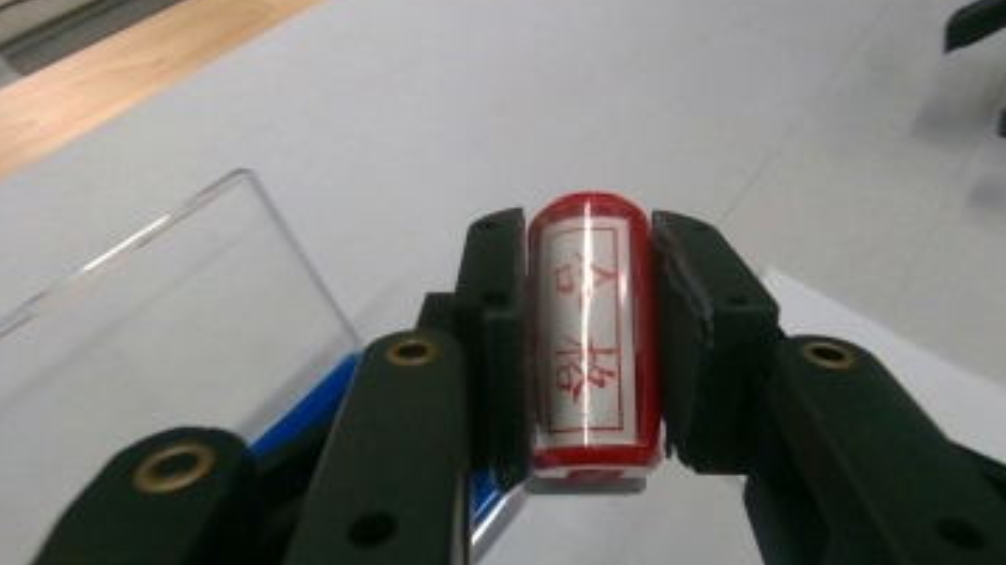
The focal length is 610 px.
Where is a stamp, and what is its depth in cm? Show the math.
Position in the image: (591, 333)
Edges: (587, 192), (597, 473)
Size in the image = sqrt((597 - 587)^2 + (473 - 192)^2) = 281 px
Actual size ≈ 4.9 cm
Distance = focal length * actual size / size in the image = 610 * 4.9 / 281 = 10.6 cm
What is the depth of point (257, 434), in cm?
24.0
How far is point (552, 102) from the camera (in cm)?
35.8
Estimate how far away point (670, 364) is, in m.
0.098
